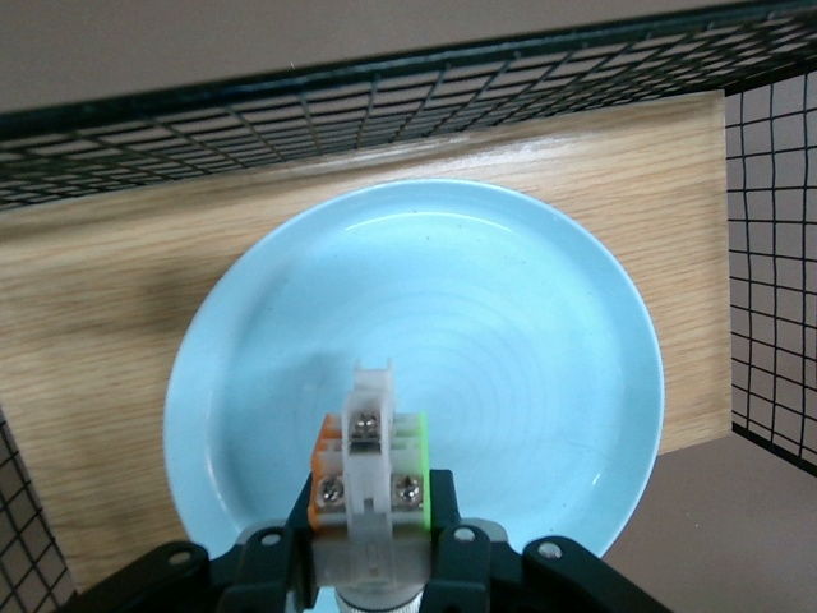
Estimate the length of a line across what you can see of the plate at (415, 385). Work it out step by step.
True span ≈ 18.4 cm
Edge pixels: (174, 368), (661, 368)
Apparent span = 661 - 174 = 487 px
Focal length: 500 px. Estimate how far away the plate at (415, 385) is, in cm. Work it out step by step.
Depth = focal length * true span / apparent span = 500 * 18.4 / 487 = 18.9 cm
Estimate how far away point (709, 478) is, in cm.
44.6
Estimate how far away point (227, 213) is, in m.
0.17
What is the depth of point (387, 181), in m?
0.18
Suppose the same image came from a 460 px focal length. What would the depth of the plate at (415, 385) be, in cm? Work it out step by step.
Depth = focal length * true span / apparent span = 460 * 18.4 / 487 = 17.4 cm
